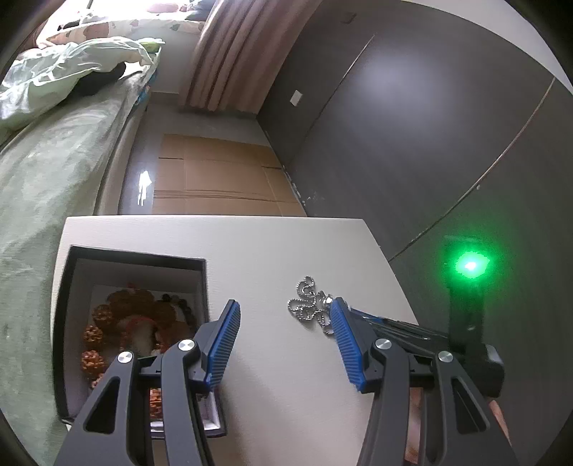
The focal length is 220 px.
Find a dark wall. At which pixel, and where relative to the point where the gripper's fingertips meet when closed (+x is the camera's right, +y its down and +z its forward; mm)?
(412, 125), offset (418, -433, 437)

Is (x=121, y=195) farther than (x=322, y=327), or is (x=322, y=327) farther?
(x=121, y=195)

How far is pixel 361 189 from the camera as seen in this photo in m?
0.785

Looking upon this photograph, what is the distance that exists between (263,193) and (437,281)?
0.817 metres

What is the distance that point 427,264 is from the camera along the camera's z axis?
580mm

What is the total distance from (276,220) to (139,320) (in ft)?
0.669

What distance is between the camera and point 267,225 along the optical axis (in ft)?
0.897

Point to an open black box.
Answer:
(75, 272)

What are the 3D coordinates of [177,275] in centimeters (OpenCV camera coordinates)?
(-7.9, 2.2, 14.6)

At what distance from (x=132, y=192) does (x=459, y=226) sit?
1.127 meters

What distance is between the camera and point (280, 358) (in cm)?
18.3

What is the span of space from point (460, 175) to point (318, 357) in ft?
2.037

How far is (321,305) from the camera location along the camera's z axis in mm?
239

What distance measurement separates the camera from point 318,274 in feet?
0.864

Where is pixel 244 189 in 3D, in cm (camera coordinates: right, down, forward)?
(-19.4, -25.8, 97.8)

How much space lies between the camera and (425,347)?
0.102 meters

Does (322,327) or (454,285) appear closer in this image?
(454,285)

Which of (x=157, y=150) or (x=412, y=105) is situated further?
(x=157, y=150)

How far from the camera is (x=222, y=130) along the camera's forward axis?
1211 mm
